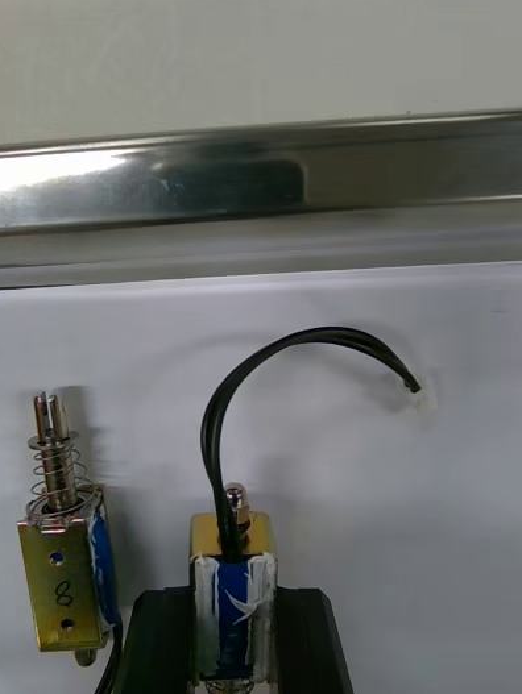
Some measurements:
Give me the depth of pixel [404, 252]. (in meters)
Approximately 0.101m.
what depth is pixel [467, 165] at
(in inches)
It's roughly 3.0in from the lens.
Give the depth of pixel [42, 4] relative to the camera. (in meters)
About 0.094m.
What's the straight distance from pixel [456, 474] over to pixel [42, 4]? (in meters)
I get 0.126m.
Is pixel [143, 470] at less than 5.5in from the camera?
yes
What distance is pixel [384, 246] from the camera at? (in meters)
It's 0.095m away.
